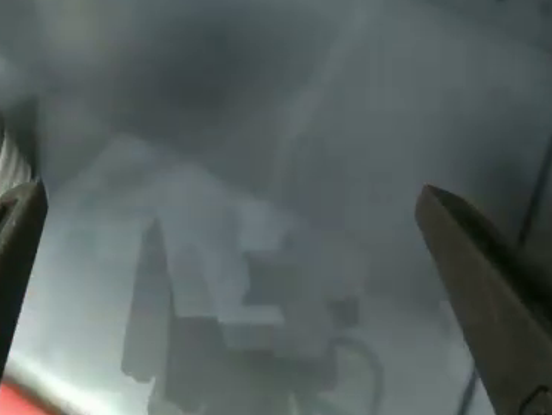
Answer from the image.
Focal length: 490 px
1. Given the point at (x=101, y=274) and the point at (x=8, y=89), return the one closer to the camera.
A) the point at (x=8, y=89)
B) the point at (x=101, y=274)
B) the point at (x=101, y=274)
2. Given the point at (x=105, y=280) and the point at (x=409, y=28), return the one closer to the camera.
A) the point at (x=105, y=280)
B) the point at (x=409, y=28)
A) the point at (x=105, y=280)
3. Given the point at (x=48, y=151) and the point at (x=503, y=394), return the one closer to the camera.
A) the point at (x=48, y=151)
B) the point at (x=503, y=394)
B) the point at (x=503, y=394)
